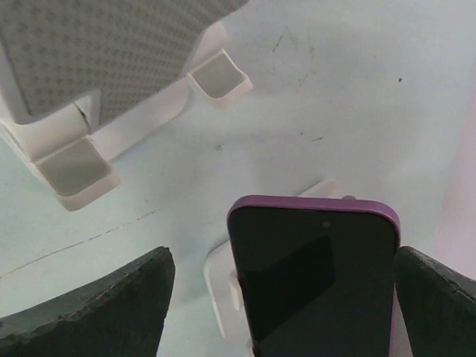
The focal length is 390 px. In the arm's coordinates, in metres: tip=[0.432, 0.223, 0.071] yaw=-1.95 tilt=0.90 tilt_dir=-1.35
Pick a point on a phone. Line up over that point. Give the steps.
Phone: at (315, 246)
Spot straight below the gripper: (242, 234)
Error right in the picture ≈ 0.017 m
Error up in the picture ≈ -0.002 m
Picture right, in the arm's axes = (cos(yaw), sin(yaw)) = (cos(-1.95), sin(-1.95)) = (-0.370, -0.929)
Picture up, in the arm's axes = (-sin(yaw), cos(yaw)) = (0.929, -0.370)
Move = error right · picture right + error up · picture up = 0.017 · (-0.370, -0.929) + (-0.002) · (0.929, -0.370) = (-0.008, -0.015) m
Goal = tip + move = (0.432, 0.223) + (-0.008, -0.015) = (0.424, 0.208) m
Length of the move = √((-0.008)² + (-0.015)²) = 0.017 m
Lined up to begin with (within 0.02 m)? 0.017 < 0.02, so yes
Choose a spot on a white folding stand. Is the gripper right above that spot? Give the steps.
White folding stand: at (221, 255)
Spot straight below the gripper: (242, 234)
Error right in the picture ≈ 0.014 m (measured in the arm's xy plane; from this camera angle, the point appears left of the landing spot)
Error up in the picture ≈ -0.031 m
Picture right, in the arm's axes = (cos(yaw), sin(yaw)) = (cos(-1.95), sin(-1.95)) = (-0.370, -0.929)
Picture up, in the arm's axes = (-sin(yaw), cos(yaw)) = (0.929, -0.370)
Move = error right · picture right + error up · picture up = 0.014 · (-0.370, -0.929) + (-0.031) · (0.929, -0.370) = (-0.034, -0.002) m
Goal = tip + move = (0.432, 0.223) + (-0.034, -0.002) = (0.398, 0.221) m
Length of the move = √((-0.034)² + (-0.002)²) = 0.034 m
Lined up (within 0.02 m)? 0.034 ≥ 0.02, so no
